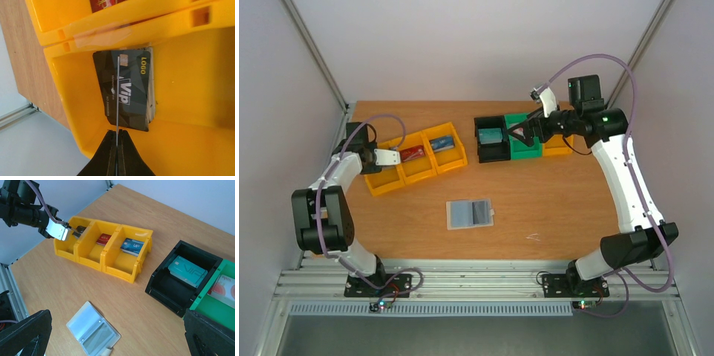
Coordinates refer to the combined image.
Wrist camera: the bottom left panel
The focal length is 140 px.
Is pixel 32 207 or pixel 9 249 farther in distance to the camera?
pixel 9 249

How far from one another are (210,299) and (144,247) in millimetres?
234

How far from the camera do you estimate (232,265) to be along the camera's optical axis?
353 millimetres

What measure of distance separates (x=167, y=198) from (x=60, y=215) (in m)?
0.538

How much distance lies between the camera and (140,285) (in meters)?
0.471

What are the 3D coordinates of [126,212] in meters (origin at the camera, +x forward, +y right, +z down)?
(0.656, 0.047, -0.249)

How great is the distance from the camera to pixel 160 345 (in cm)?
37.5

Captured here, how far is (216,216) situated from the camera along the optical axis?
476 millimetres

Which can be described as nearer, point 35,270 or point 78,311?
point 78,311

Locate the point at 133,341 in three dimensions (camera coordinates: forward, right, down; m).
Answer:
(0.396, 0.046, 0.206)

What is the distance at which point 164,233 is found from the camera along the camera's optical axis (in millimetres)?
545

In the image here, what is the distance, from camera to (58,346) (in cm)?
44.2

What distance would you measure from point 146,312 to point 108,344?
141 mm

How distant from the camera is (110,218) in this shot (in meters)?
0.667

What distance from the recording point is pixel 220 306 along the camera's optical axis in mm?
381

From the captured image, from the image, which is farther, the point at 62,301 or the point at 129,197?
the point at 129,197

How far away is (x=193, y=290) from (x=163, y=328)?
0.469 ft
